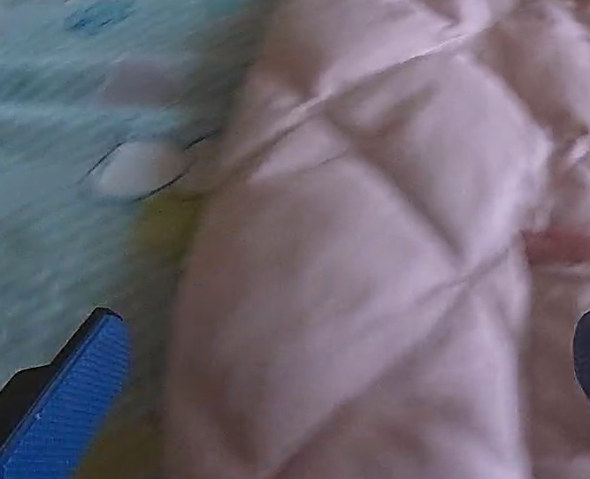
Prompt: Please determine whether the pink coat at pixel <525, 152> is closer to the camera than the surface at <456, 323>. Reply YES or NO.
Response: NO

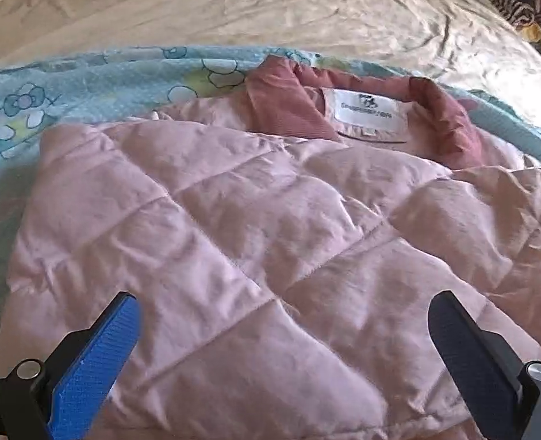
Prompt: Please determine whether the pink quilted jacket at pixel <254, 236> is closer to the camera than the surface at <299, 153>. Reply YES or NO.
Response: YES

